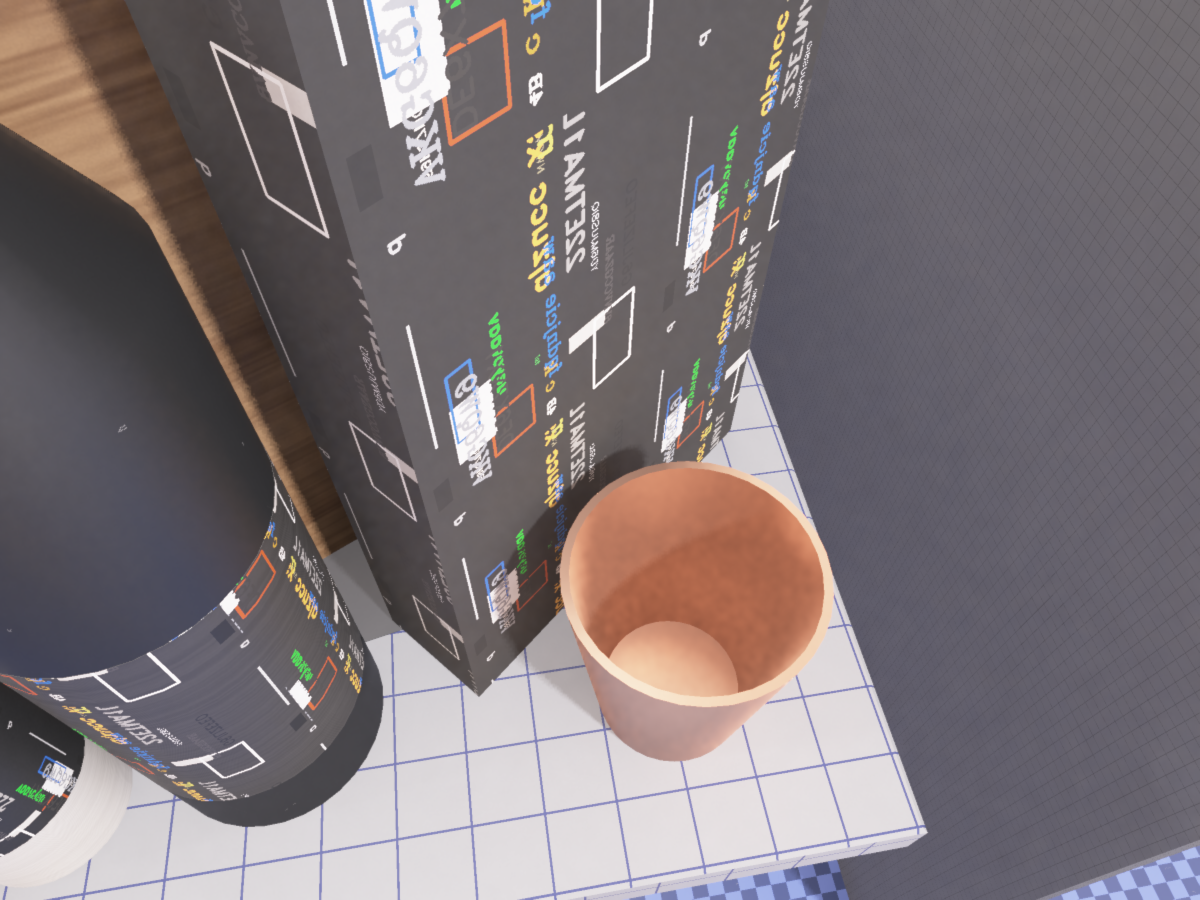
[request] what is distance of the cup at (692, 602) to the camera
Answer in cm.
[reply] roughly 36.2 cm
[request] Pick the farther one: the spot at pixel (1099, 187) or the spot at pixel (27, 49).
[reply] the spot at pixel (1099, 187)
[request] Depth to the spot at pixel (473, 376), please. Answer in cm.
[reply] roughly 21.9 cm
